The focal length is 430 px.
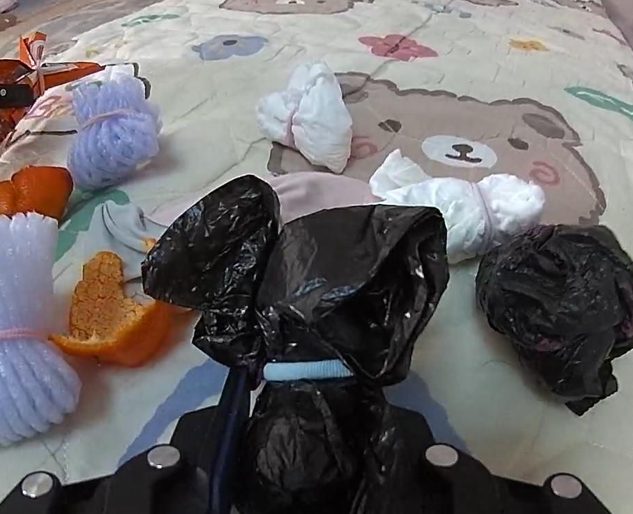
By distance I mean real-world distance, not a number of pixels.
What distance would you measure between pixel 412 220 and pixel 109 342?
11.1cm

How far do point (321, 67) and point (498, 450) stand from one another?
0.203 m

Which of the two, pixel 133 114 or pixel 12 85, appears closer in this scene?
pixel 133 114

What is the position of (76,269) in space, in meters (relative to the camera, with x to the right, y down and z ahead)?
(-0.117, 0.005, 0.184)

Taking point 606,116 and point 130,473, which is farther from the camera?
point 606,116

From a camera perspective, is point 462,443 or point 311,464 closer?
point 311,464

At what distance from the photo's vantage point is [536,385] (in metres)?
0.138

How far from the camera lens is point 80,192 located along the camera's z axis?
0.226 m

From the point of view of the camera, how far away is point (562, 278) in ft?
0.367

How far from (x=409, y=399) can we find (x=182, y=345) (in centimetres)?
8.8

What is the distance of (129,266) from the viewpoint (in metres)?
0.176

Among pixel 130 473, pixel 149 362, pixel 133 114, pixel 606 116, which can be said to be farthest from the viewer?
pixel 606 116

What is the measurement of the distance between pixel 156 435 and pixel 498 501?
11.2cm

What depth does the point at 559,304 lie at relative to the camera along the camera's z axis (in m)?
0.108

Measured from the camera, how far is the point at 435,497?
69 mm

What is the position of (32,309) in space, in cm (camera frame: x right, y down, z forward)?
(-9.8, 1.7, 12.2)

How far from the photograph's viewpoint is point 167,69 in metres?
0.360

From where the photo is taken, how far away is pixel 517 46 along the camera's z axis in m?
0.455

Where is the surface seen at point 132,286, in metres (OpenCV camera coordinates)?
(-0.081, 0.013, 0.175)

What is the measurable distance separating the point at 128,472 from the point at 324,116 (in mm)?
192

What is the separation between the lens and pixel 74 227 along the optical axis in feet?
0.672

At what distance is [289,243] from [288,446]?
50mm

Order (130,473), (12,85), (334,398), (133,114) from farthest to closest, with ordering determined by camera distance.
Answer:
(12,85) → (133,114) → (334,398) → (130,473)
